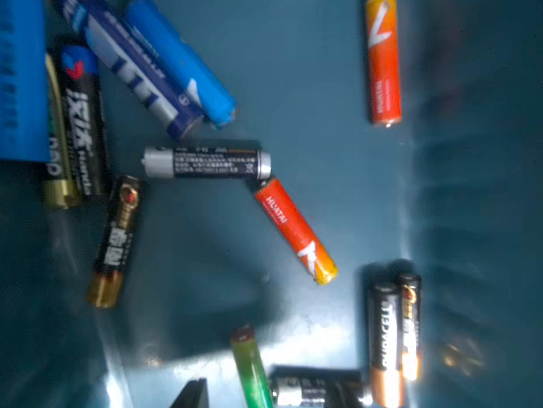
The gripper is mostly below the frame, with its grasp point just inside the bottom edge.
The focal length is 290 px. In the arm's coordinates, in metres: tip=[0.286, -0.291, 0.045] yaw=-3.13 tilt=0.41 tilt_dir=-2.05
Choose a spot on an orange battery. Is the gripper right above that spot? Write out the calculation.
Orange battery: pixel (274, 199)
Going straight down, the gripper lands at: (262, 357)
Error right in the image ~ 0.004 m
Error up in the image ~ 0.058 m
Image right, in the arm's axes = (cos(yaw), sin(yaw)) = (cos(-3.13), sin(-3.13)) = (-1.000, -0.012)
Image up, in the arm's axes = (-sin(yaw), cos(yaw)) = (0.012, -1.000)
Move = error right * image right + error up * image up = 0.004 * (-1.000, -0.012) + 0.058 * (0.012, -1.000) = (-0.003, -0.058) m
New position = tip + move = (0.286, -0.291) + (-0.003, -0.058) = (0.283, -0.349) m
Distance to move = sqrt((-0.003)**2 + (-0.058)**2) = 0.058 m
Lined up (within 0.02 m)? 0.058 >= 0.02, so no
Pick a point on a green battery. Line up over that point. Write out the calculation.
Green battery: pixel (245, 347)
Going straight down, the gripper lands at: (262, 357)
Error right in the image ~ -0.007 m
Error up in the image ~ 0.004 m
Image right, in the arm's axes = (cos(yaw), sin(yaw)) = (cos(-3.13), sin(-3.13)) = (-1.000, -0.012)
Image up, in the arm's axes = (-sin(yaw), cos(yaw)) = (0.012, -1.000)
Move = error right * image right + error up * image up = -0.007 * (-1.000, -0.012) + 0.004 * (0.012, -1.000) = (0.007, -0.004) m
New position = tip + move = (0.286, -0.291) + (0.007, -0.004) = (0.293, -0.295) m
Distance to move = sqrt(0.007**2 + (-0.004)**2) = 0.008 m
Already lined up (within 0.02 m)? 0.008 < 0.02, so yes
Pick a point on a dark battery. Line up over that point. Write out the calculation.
Dark battery: pixel (78, 60)
Going straight down, the gripper lands at: (262, 357)
Error right in the image ~ -0.058 m
Error up in the image ~ 0.098 m
Image right, in the arm's axes = (cos(yaw), sin(yaw)) = (cos(-3.13), sin(-3.13)) = (-1.000, -0.012)
Image up, in the arm's axes = (-sin(yaw), cos(yaw)) = (0.012, -1.000)
Move = error right * image right + error up * image up = -0.058 * (-1.000, -0.012) + 0.098 * (0.012, -1.000) = (0.059, -0.097) m
New position = tip + move = (0.286, -0.291) + (0.059, -0.097) = (0.345, -0.388) m
Distance to move = sqrt(0.059**2 + (-0.097)**2) = 0.114 m
Already lined up (within 0.02 m)? 0.114 >= 0.02, so no
